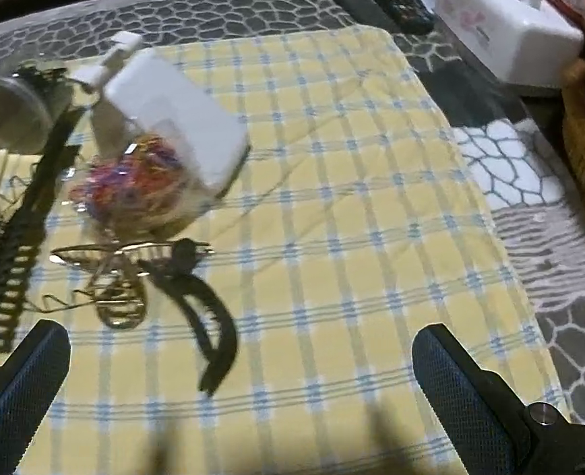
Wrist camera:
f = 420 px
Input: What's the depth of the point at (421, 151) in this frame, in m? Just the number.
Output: 0.320
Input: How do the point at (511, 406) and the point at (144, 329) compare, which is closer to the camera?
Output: point at (511, 406)
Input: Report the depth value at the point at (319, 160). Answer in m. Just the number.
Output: 0.312
